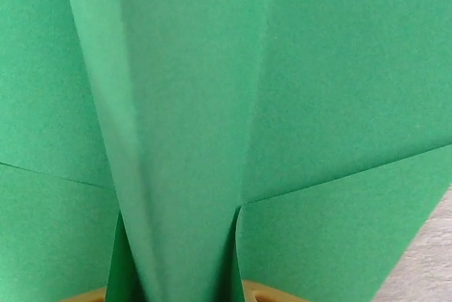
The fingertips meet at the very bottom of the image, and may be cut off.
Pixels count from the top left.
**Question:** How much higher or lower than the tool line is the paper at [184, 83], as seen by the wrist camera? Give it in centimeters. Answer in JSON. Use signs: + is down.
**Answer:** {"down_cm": -5.5}

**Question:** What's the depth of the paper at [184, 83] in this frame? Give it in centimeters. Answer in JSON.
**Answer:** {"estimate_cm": 6.8}

